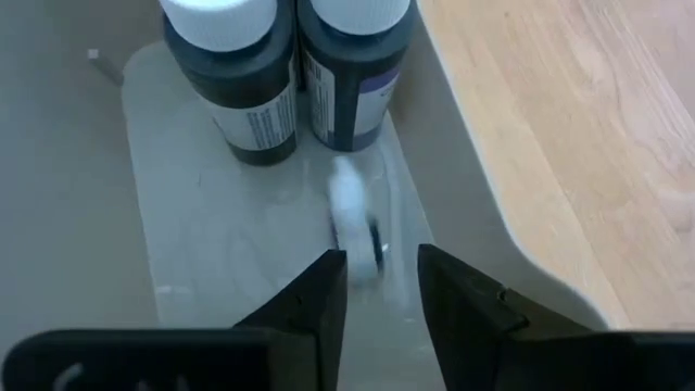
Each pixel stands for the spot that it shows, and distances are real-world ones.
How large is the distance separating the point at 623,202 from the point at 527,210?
0.176 ft

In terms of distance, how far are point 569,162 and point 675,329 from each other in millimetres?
92

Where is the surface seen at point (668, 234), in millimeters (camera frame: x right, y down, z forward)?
(163, 19, 179)

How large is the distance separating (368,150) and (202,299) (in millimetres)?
100

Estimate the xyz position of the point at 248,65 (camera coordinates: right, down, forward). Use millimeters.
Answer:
(-26, -34, 92)

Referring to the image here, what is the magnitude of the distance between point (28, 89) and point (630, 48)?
289 mm

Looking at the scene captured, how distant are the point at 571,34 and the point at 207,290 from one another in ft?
0.782

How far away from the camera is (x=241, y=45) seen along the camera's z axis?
86mm

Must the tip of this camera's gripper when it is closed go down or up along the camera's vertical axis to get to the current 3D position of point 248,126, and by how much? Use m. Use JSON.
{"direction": "up", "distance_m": 0.043}

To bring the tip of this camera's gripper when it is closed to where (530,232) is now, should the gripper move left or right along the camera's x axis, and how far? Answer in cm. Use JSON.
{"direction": "right", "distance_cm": 7.8}

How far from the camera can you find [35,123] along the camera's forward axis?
4.54 inches

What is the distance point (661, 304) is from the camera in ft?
0.557

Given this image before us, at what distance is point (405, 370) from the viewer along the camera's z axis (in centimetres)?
15.1

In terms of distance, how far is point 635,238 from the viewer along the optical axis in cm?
17.7

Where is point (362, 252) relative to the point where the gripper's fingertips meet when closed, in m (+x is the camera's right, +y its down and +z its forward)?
(-0.005, 0.006, 0.046)

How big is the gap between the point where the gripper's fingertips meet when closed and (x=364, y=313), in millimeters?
55

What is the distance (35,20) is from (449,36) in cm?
18.4

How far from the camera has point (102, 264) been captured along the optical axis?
5.01 inches

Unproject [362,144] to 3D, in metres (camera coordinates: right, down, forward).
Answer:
(0.006, -0.024, 0.164)

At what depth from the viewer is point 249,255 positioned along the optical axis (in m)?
0.156

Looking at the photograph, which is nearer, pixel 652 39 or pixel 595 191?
pixel 595 191

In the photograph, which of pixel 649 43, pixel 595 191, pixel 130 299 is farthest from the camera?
pixel 649 43

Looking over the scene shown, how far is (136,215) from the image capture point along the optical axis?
0.155m

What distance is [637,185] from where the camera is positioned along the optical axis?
18.4 cm

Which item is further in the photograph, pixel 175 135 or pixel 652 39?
pixel 652 39

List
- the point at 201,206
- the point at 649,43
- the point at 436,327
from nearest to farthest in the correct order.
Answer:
the point at 436,327 < the point at 201,206 < the point at 649,43

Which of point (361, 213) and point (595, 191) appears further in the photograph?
point (595, 191)
